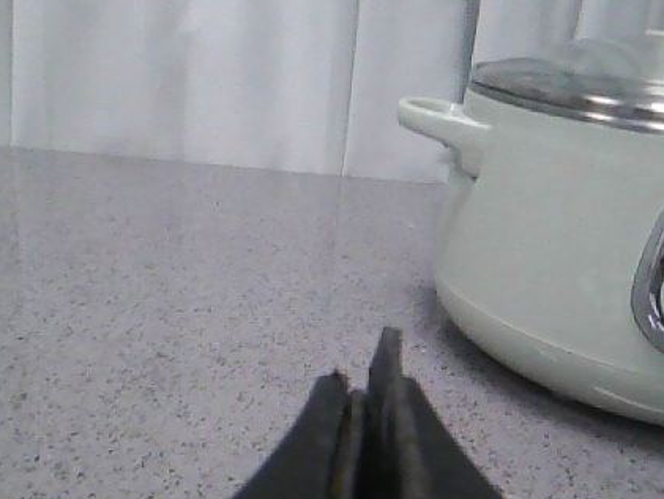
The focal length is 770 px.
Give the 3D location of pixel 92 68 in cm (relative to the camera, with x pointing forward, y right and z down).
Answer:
(73.6, -22.1, -16.7)

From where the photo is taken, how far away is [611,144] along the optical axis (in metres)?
0.303

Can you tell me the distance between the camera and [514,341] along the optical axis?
1.126 ft

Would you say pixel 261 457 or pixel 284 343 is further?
pixel 284 343

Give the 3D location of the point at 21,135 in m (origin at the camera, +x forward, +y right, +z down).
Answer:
(0.754, -0.292, -0.108)

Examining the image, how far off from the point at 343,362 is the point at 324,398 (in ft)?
0.878

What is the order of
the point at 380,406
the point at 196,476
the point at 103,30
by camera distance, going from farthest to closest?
1. the point at 103,30
2. the point at 196,476
3. the point at 380,406

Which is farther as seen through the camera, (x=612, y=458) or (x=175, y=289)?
(x=175, y=289)

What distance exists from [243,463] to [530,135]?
180 mm

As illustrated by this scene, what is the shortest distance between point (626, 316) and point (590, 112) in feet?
0.274

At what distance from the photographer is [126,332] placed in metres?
0.394

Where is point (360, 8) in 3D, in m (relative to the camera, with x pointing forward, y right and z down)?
(0.726, 0.027, -0.225)

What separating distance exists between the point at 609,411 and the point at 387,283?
19.0 centimetres

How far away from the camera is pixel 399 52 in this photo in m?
0.744

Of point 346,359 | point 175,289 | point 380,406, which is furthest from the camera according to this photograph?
point 175,289

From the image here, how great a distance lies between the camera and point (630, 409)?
322mm

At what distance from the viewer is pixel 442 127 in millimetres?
358

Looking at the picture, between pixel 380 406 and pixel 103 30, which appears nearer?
pixel 380 406

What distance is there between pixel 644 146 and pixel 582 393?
10.9cm

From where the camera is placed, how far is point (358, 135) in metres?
0.771

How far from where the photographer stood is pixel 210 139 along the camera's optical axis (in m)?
0.771

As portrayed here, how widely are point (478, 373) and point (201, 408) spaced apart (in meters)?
0.138

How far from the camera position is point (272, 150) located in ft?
2.550
